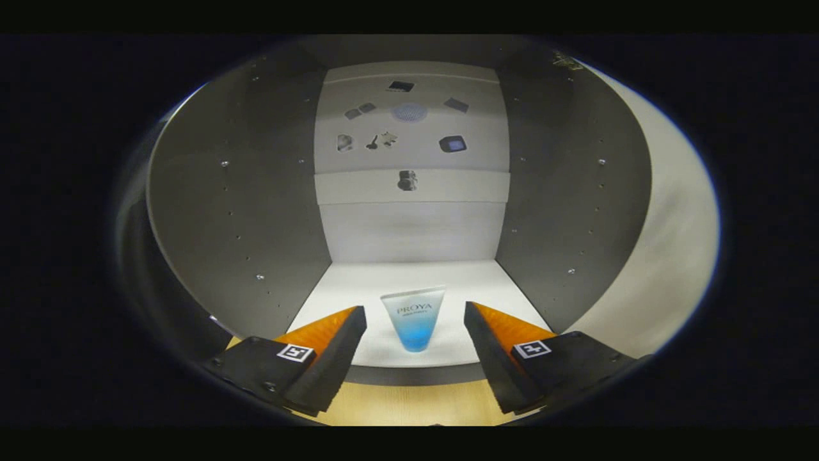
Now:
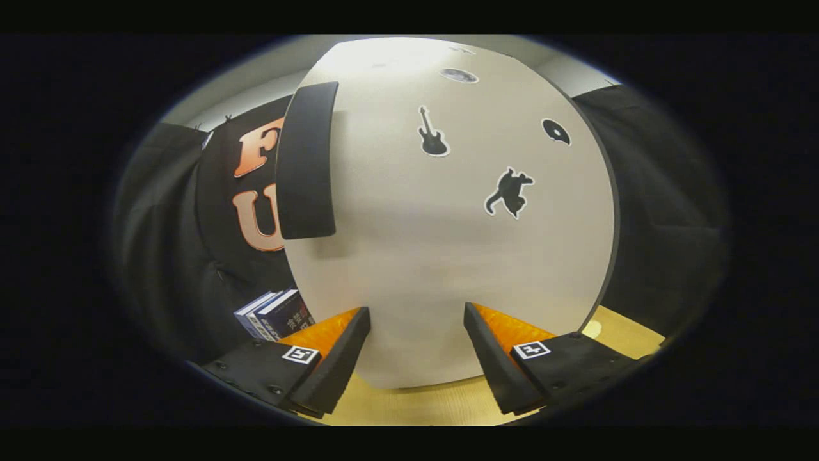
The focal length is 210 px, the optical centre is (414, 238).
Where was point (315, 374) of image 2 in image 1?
on the gripper
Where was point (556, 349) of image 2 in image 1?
on the gripper
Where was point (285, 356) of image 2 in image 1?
on the gripper
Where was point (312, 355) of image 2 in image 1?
on the gripper
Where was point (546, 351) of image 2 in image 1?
on the gripper
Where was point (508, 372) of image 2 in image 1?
on the gripper
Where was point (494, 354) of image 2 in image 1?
on the gripper
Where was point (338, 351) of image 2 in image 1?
on the gripper
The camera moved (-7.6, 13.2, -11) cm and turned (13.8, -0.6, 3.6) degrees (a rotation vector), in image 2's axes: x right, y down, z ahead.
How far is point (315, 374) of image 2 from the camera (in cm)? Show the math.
Match in image 1: it moves with the camera, so can't triangulate
Depth ≈ 6.1 cm
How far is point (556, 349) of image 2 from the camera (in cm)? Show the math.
Match in image 1: it moves with the camera, so can't triangulate
Depth ≈ 6.5 cm
